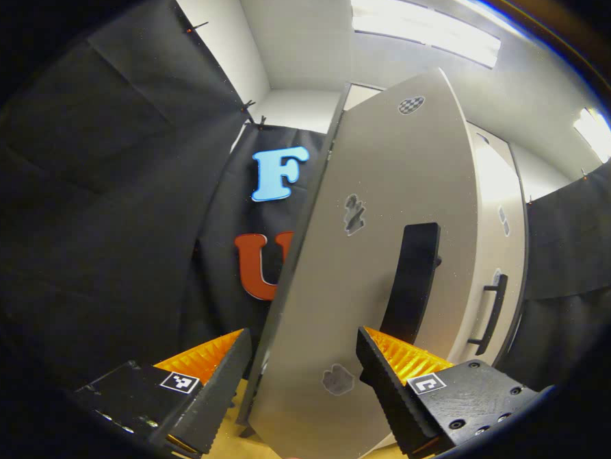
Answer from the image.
Say which is more distant from the camera: point (223, 244) or point (337, 121). -> Point (223, 244)
Depth of point (364, 353) from the viewer? -> 12.1 cm
Camera-to-point (215, 159) range? -> 84.0 cm
